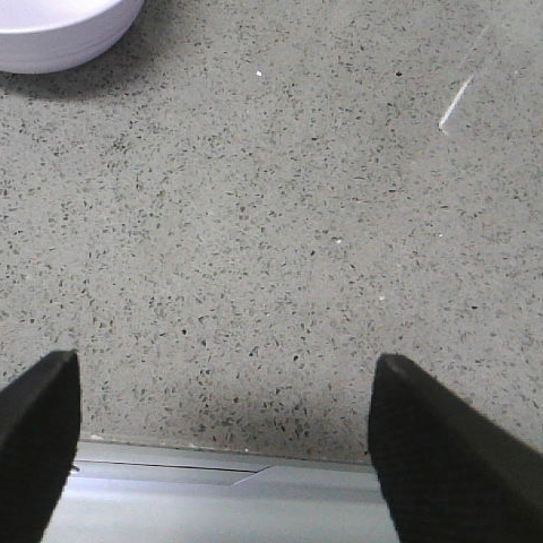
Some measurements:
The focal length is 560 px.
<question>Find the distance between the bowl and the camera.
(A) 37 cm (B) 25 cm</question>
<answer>B</answer>
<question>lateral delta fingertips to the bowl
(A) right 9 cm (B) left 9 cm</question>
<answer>B</answer>
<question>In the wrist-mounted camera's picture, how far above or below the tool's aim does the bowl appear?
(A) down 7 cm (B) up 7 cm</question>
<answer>B</answer>
